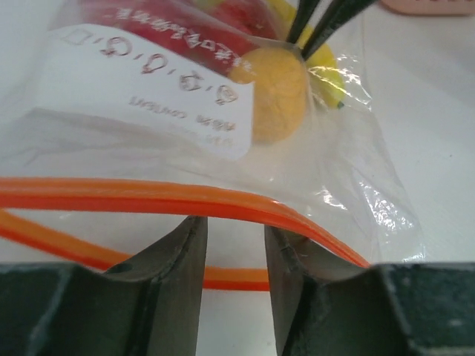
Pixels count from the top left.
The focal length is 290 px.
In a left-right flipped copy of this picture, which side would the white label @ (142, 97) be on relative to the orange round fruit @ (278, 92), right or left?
right
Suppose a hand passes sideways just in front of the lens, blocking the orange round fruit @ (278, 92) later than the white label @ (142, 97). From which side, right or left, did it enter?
left
